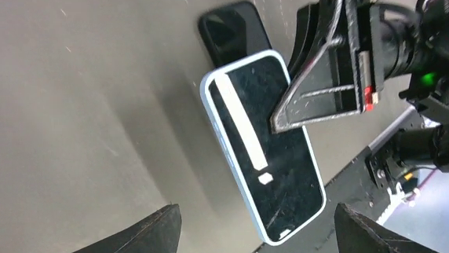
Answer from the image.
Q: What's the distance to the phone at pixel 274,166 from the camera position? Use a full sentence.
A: The depth of the phone at pixel 274,166 is 25.0 centimetres.
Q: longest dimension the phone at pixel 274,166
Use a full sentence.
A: The longest side of the phone at pixel 274,166 is approximately 15.0 centimetres.
